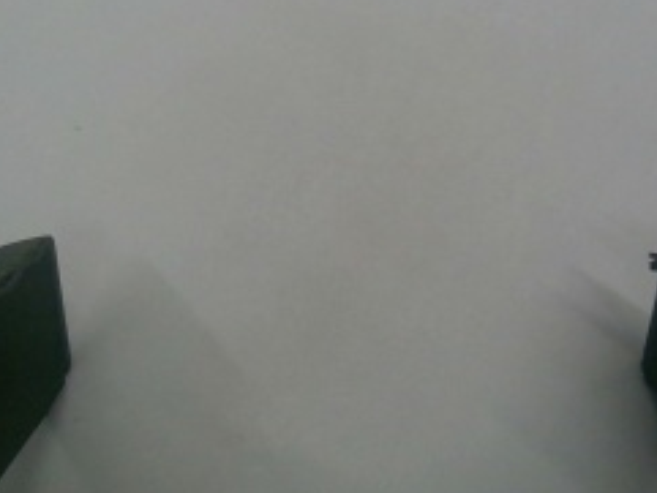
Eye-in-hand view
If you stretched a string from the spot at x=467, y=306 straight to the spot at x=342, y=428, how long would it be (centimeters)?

2.9

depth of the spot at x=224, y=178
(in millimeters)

110

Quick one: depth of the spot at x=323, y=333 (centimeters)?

9.9

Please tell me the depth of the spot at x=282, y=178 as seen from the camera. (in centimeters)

11.0

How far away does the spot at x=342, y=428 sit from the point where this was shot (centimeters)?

9.4

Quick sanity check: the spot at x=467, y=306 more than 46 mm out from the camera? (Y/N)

Y

